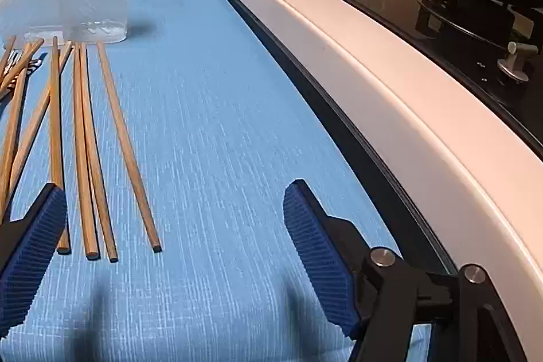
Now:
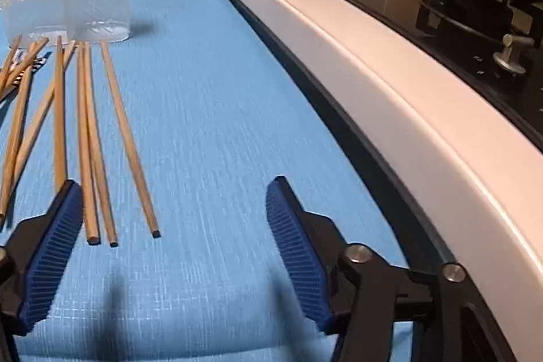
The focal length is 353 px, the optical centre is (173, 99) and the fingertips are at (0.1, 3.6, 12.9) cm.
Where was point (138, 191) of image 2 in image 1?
[138, 203]
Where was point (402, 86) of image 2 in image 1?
[407, 93]
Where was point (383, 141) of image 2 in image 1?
[385, 147]
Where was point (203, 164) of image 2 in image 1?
[205, 174]
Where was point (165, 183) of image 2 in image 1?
[166, 194]
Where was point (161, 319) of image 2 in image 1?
[164, 338]
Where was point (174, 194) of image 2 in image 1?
[174, 206]
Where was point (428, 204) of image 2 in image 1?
[429, 211]
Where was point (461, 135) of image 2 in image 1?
[466, 143]
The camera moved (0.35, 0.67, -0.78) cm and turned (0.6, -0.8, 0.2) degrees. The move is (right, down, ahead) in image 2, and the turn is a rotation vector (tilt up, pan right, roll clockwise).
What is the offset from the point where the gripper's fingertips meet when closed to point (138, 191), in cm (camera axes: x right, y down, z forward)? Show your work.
Same point in image 1: (138, 203)
Lens distortion: small
Without the rotation = (138, 203) rotated by (-0.6, 0.8, -0.2) degrees = (143, 207)
Parallax in y = 207 − 191 = 16 px
Pixels from centre = 207 − 99 = 108 px
Depth = (focal length × move down − pixels from centre × move ahead) / parallax = (353 × 0.67 − 108 × (-0.78)) / 16 = (236.51 − (-84.24)) / 16 = 320.75 / 16 = 20.0 cm
Right of the camera ≈ -2.0 cm
Down from the camera ≈ 5.4 cm
From the fingertips = (right, down, depth) − fingertips = (-2.0, 5.4, 20.0) − (0.1, 3.6, 12.9) = (-2.1, 1.8, 7.1) cm
Would the fingertips close on that exact spot? no
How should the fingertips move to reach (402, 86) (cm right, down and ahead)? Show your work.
Same point in image 1: (407, 93)
Lens distortion: too large to triangulate
Depth by eye ≈ 19.2 cm
Right of the camera ≈ 14.7 cm
Down from the camera ≈ -0.8 cm
From the fingertips = (right, down, depth) − fingertips = (14.7, -0.8, 19.2) − (0.1, 3.6, 12.9) = (14.6, -4.4, 6.3) cm
Would the fingertips close on that exact spot? no
